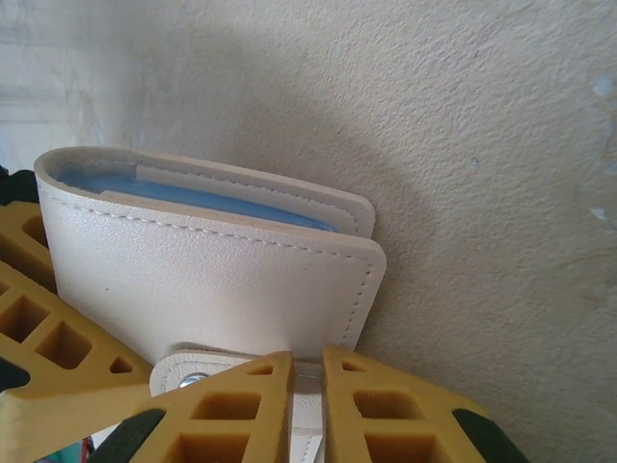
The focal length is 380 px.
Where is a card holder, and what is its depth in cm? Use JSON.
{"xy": [172, 275], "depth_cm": 8.0}
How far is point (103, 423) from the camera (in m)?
0.098
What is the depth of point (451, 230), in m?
0.074
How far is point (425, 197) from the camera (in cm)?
7.7
